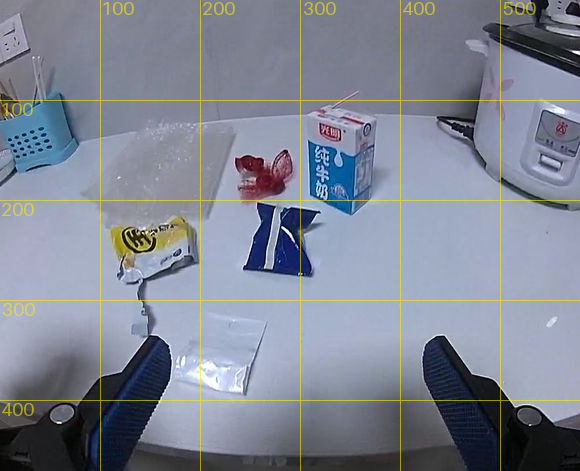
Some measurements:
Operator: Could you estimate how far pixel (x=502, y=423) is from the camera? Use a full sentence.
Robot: The estimated depth of pixel (x=502, y=423) from the camera is 6.3 cm.
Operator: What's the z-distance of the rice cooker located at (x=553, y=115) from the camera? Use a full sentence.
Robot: The distance from the camera to the rice cooker located at (x=553, y=115) comes out to 30.5 cm.
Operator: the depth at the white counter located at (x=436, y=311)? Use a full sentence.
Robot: Measured from the camera, the white counter located at (x=436, y=311) is 29.7 cm away.
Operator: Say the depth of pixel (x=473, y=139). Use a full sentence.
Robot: In this image, the depth of pixel (x=473, y=139) is roughly 48.0 cm.
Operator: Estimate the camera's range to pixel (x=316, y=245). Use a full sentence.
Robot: From where the picture was taken, pixel (x=316, y=245) is about 37.0 cm away.
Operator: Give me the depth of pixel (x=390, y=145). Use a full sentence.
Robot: Seen from the camera, pixel (x=390, y=145) lies at a depth of 51.7 cm.
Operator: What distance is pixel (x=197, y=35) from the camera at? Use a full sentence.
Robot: The camera sees pixel (x=197, y=35) at a depth of 52.0 cm.
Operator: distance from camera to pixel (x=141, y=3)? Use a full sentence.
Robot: Pixel (x=141, y=3) appears at a camera distance of 47.3 cm.
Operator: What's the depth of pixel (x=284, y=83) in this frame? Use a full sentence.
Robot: The distance from the camera to pixel (x=284, y=83) is 57.8 cm.
